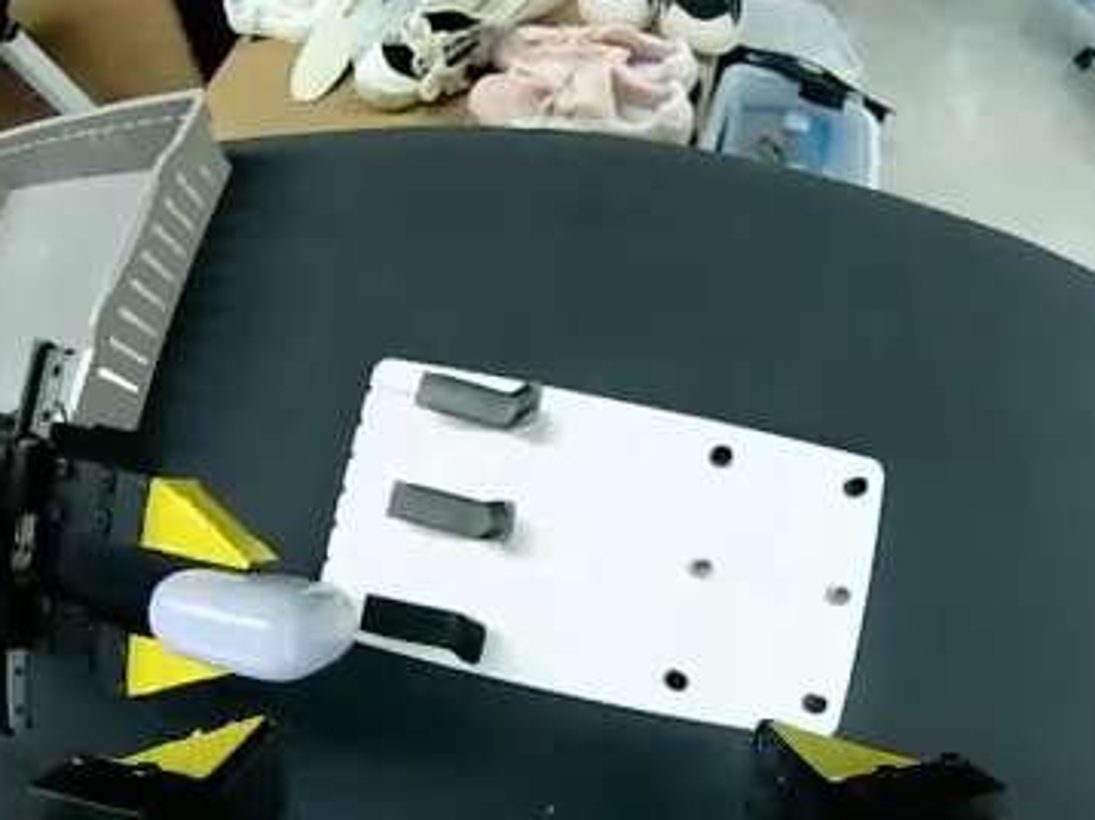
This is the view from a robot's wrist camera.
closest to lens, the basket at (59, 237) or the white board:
the white board
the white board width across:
0.158 m
